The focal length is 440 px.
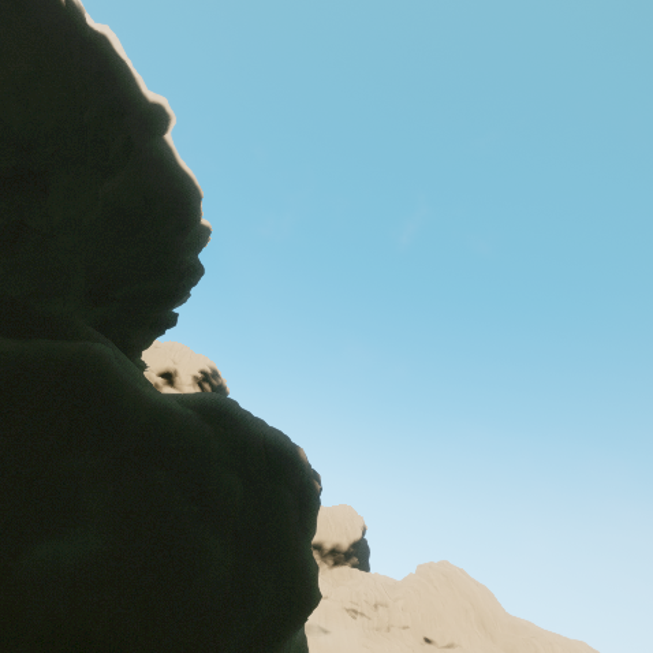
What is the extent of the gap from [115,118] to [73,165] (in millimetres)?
5545

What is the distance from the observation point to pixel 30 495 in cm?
1872

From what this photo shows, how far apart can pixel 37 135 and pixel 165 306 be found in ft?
51.5

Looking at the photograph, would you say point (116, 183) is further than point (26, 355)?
Yes

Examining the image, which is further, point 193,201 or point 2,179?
point 193,201

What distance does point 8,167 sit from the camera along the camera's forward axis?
21.6 m

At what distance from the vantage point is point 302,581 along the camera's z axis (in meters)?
21.9

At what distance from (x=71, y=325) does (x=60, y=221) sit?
21.8 feet

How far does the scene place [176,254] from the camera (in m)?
35.8

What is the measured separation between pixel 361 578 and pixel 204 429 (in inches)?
2743

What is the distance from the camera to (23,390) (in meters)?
19.7

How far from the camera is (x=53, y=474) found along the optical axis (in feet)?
64.6

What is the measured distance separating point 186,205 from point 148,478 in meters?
23.7

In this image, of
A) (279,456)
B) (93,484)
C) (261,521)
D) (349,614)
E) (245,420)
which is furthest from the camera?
(349,614)

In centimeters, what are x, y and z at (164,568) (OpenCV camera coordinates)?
(-632, 924, 1747)

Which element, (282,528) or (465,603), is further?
(465,603)

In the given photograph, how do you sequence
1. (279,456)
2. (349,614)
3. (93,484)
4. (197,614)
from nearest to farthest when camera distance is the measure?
1. (197,614)
2. (93,484)
3. (279,456)
4. (349,614)

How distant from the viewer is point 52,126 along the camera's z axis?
22.9 metres

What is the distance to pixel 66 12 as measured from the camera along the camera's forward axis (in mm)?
22167

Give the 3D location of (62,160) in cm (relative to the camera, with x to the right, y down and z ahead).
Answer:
(-1527, -961, 2370)

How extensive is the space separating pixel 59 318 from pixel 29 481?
398 inches

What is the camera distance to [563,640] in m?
63.8

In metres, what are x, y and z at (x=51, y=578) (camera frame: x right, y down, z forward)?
(-9.93, 8.93, 16.06)
